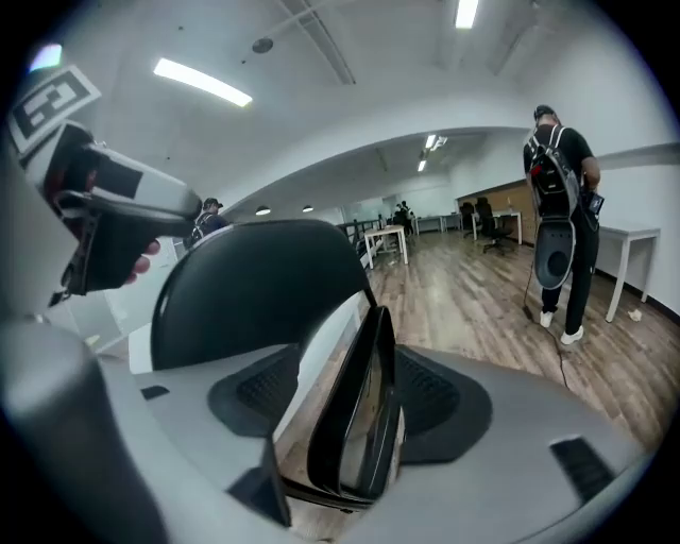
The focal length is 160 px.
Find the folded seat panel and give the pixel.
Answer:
[356, 420]

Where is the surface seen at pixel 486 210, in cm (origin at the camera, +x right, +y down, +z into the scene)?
(296.1, -117.7, 253.8)

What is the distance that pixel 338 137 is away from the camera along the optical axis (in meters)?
2.273

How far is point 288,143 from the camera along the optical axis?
8.375 feet

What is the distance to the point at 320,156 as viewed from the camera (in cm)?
248.8

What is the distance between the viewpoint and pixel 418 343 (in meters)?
1.118

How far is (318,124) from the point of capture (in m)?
2.271

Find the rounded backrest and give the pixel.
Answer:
(255, 282)

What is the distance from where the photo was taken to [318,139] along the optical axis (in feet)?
7.814

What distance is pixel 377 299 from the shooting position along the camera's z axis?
79.11 inches

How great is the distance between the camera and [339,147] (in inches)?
91.73
